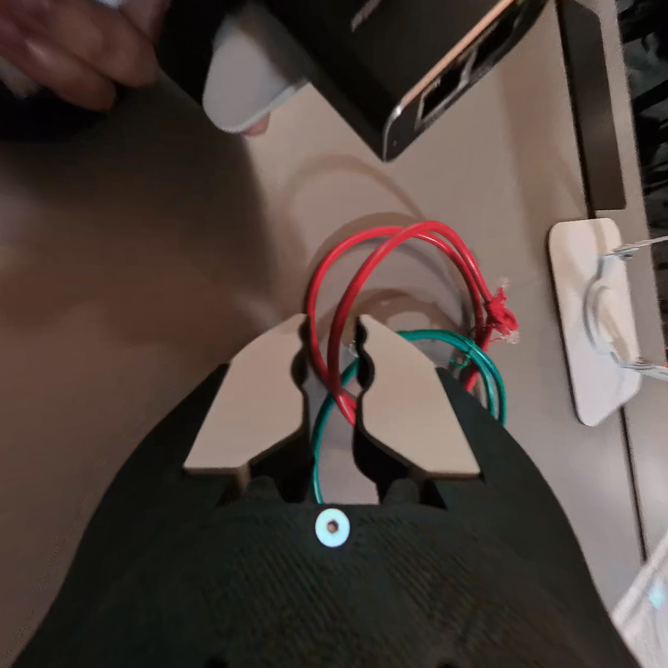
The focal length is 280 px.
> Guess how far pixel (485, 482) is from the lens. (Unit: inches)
about 2.4 inches
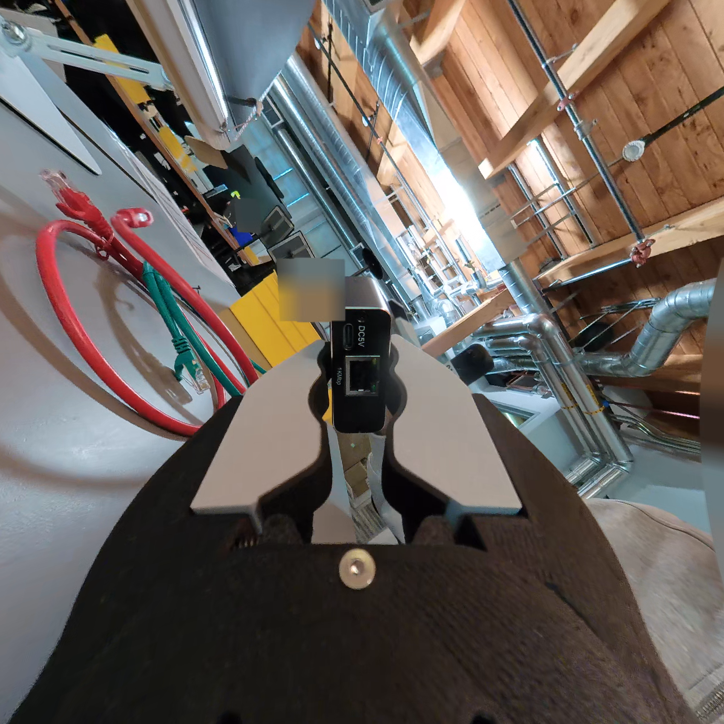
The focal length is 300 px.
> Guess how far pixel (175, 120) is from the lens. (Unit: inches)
about 98.4 inches
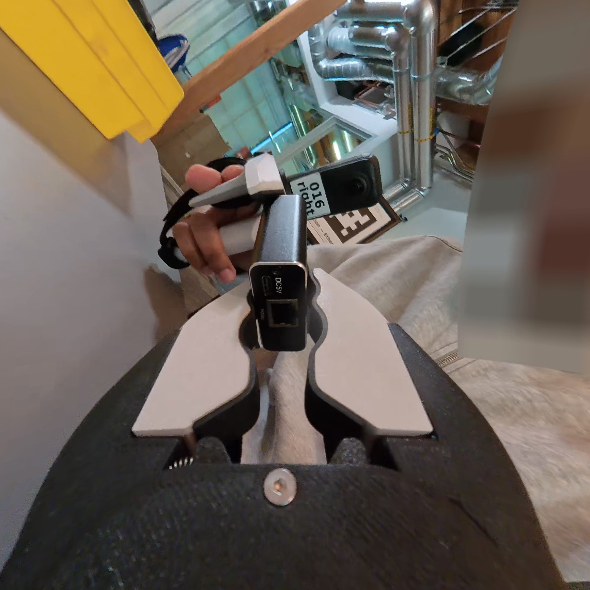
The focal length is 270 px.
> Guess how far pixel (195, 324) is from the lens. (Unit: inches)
about 3.7 inches
